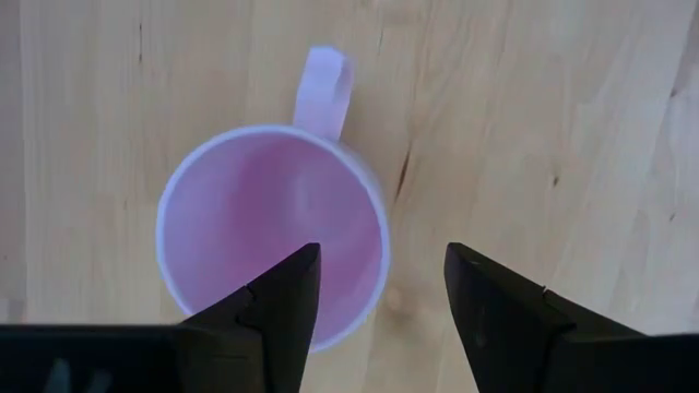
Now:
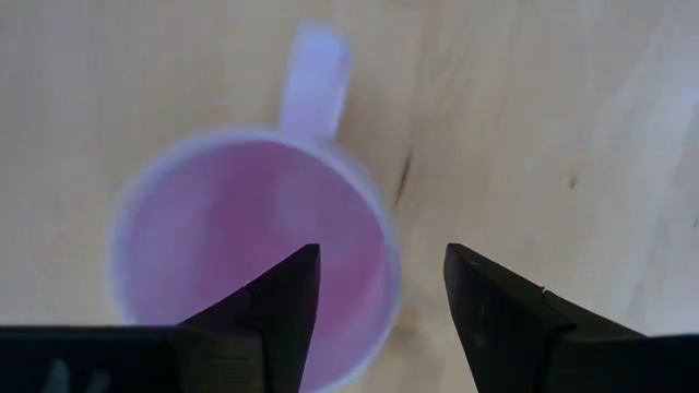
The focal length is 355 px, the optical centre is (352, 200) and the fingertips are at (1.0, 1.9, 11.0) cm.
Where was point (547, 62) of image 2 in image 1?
[530, 69]
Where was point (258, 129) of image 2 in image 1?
[273, 128]
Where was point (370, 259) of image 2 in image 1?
[371, 248]
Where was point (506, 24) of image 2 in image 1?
[492, 35]
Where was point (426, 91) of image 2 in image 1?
[422, 95]
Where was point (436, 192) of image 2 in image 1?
[432, 189]
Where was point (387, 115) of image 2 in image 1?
[387, 117]
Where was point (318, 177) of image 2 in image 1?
[326, 173]
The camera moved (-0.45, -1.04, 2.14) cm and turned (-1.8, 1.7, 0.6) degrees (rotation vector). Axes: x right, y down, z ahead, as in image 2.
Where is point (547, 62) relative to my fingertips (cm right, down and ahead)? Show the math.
In image 1: (530, 69)
Lens distortion: small
Without the rotation = (530, 69) rotated by (1.8, -1.7, -0.6) degrees = (518, 56)
Shift in x = 518 - 547 = -29 px
Pixels from centre = 518 - 352 = 166 px
Depth = (focal length * move right - pixels from centre * move ahead) / shift = (355 * (-0.45) - 166 * 2.14) / (-29) = (-159.75 - 355.24) / (-29) = -514.99 / (-29) = 17.8 cm
Right of the camera = (x - centre x) * depth / focal length = (547 - 352) * 17.8 / 355 = 9.8 cm
Down from the camera = (y - centre y) * depth / focal length = (62 - 200) * 17.8 / 355 = -6.9 cm
Offset = (right, down, depth) - fingertips = (9.8, -6.9, 17.8) - (1.0, 1.9, 11.0) = (8.8, -8.8, 6.8) cm
Between the fingers? no
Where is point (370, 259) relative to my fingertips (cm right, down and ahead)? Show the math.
In image 1: (371, 248)
Lens distortion: small
Without the rotation = (371, 248) rotated by (1.8, -1.7, -0.6) degrees = (361, 236)
Shift in y = 236 - 259 = -23 px
Pixels from centre = 236 - 200 = 36 px
Depth = (focal length * move down - pixels from centre * move ahead) / shift = (355 * (-1.04) - 36 * 2.14) / (-23) = (-369.2 - 77.04) / (-23) = -446.24 / (-23) = 19.4 cm
Right of the camera = (x - centre x) * depth / focal length = (370 - 352) * 19.4 / 355 = 1.0 cm
Down from the camera = (y - centre y) * depth / focal length = (259 - 200) * 19.4 / 355 = 3.2 cm
Offset = (right, down, depth) - fingertips = (1.0, 3.2, 19.4) - (1.0, 1.9, 11.0) = (0.0, 1.3, 8.4) cm
Between the fingers? no
